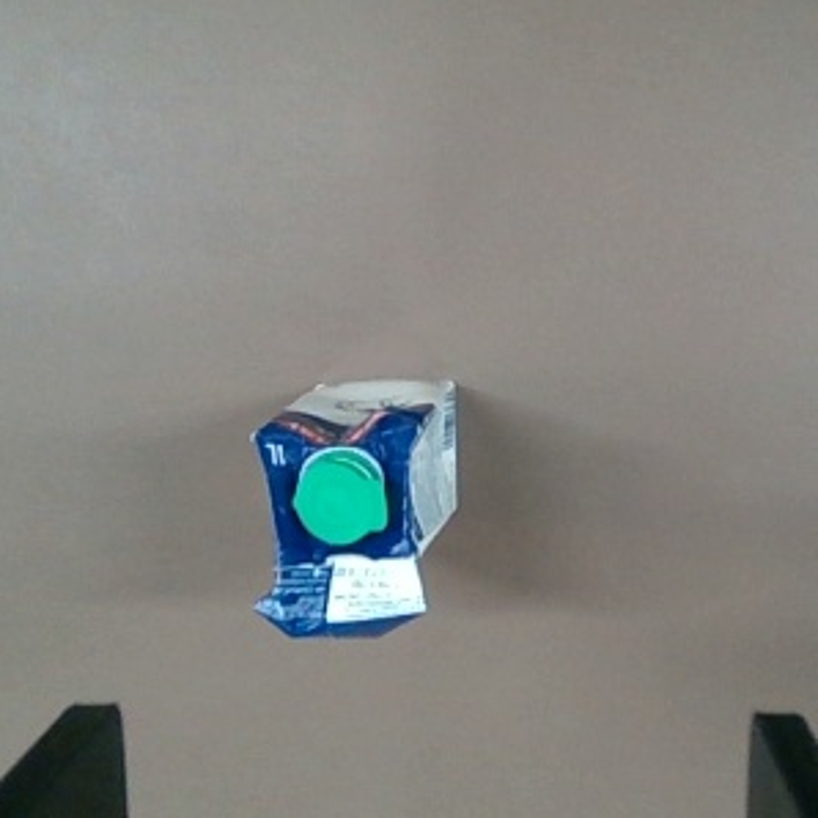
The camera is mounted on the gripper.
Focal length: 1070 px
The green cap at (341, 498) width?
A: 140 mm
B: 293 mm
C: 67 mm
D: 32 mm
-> D: 32 mm
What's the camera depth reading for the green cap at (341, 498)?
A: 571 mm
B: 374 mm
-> B: 374 mm
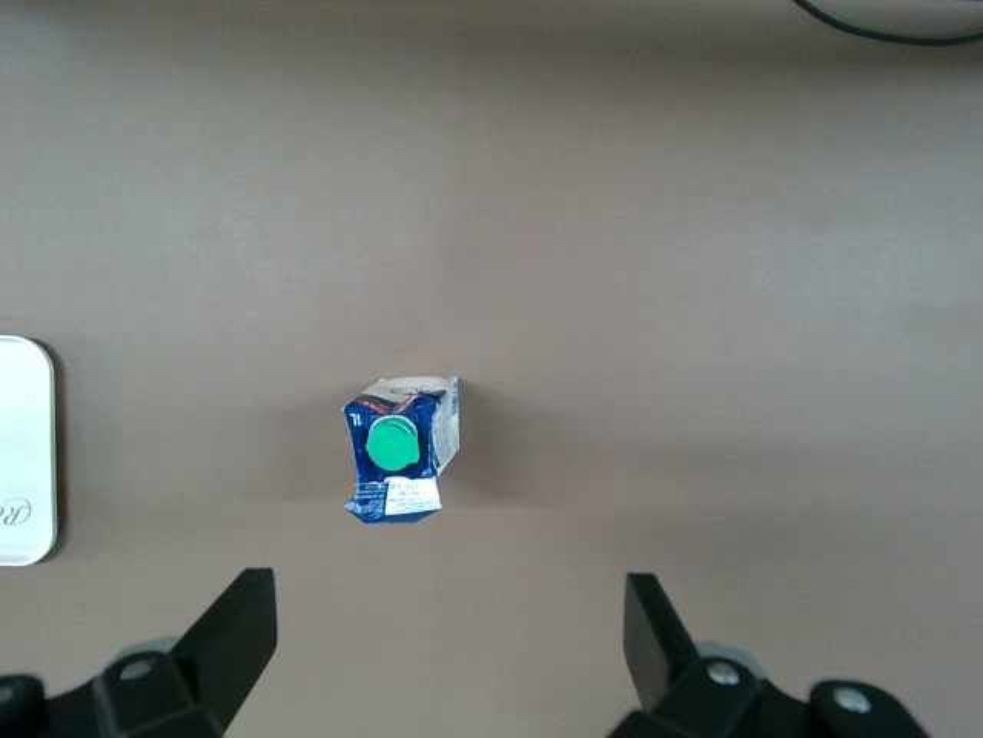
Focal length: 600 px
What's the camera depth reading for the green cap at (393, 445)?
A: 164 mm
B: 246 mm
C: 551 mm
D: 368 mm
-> D: 368 mm
